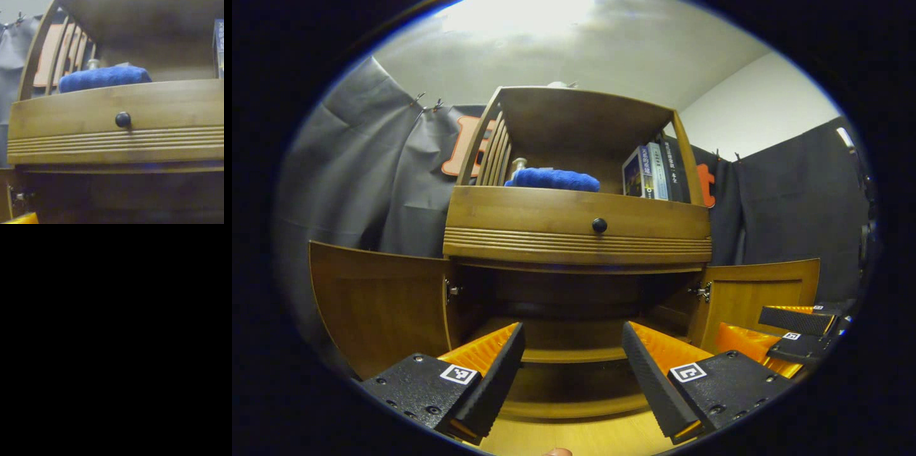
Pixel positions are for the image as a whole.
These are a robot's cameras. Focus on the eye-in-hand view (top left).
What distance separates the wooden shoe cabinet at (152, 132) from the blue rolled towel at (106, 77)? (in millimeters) 164 mm.
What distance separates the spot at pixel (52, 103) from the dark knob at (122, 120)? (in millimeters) 156 mm.
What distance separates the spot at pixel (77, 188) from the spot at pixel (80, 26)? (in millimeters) 596 mm.
